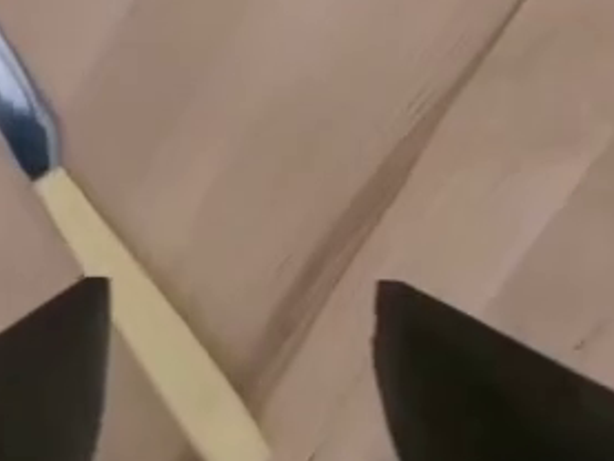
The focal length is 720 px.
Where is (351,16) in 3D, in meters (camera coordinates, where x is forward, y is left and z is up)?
(0.200, -0.012, 0.059)

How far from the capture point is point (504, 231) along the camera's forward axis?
0.744ft

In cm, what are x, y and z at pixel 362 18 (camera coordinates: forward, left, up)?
(20.1, -1.5, 5.9)

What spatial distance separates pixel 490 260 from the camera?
0.228 metres

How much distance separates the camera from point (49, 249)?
200mm

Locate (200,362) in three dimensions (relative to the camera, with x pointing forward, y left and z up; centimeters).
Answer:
(21.5, 3.2, -3.9)

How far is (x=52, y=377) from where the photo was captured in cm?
7.1

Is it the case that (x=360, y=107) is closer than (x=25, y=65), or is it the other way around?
(x=25, y=65)

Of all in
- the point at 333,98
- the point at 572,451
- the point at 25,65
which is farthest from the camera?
the point at 333,98

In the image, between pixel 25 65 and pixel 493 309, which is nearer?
pixel 25 65

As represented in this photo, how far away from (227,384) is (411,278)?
0.064 meters

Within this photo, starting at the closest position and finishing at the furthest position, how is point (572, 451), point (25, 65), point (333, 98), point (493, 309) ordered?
point (572, 451) → point (25, 65) → point (333, 98) → point (493, 309)

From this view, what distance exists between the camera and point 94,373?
0.293ft

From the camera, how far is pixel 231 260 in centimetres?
21.2

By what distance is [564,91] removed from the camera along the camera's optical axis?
8.61 inches

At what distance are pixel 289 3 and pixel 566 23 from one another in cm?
7.9

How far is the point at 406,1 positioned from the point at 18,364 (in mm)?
163

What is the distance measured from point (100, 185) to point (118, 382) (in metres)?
0.061

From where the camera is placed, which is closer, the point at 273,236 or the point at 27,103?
the point at 27,103

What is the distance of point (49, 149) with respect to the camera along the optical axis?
7.51 inches

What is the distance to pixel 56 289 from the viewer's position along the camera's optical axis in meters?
0.203

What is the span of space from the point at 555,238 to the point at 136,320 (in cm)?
12.8

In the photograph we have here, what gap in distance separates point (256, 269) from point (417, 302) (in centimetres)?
11.8
